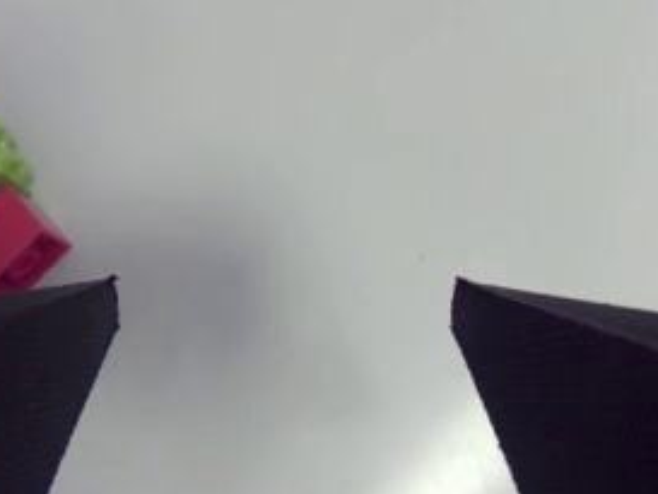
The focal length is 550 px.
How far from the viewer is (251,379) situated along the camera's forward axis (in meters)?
0.186

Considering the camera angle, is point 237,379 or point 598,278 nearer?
point 237,379

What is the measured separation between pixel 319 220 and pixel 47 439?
137mm

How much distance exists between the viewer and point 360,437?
0.618 ft

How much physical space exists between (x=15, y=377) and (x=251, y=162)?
14.3 centimetres

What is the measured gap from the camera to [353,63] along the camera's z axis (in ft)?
0.698

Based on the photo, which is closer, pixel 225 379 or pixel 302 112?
pixel 225 379

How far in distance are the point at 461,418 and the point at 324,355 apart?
5.7 centimetres

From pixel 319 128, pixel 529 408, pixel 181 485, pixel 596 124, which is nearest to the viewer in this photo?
pixel 529 408

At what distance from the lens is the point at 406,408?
192 mm

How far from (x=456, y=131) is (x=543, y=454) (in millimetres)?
160

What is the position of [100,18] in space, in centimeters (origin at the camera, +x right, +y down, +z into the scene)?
(-9.6, -9.3, 20.0)

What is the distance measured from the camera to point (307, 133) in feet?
0.672

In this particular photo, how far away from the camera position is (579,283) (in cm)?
21.1

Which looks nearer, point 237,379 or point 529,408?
point 529,408

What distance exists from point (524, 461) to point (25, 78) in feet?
0.707

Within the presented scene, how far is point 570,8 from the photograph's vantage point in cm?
23.8

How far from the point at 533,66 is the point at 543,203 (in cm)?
6.4

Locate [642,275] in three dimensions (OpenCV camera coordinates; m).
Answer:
(0.139, 0.018, 0.217)

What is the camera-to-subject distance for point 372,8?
219 mm

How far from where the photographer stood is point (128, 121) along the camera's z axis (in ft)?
0.639

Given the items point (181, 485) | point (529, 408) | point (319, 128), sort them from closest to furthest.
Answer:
point (529, 408)
point (181, 485)
point (319, 128)

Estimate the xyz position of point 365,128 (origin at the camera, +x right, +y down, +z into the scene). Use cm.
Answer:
(1.4, -4.5, 20.9)
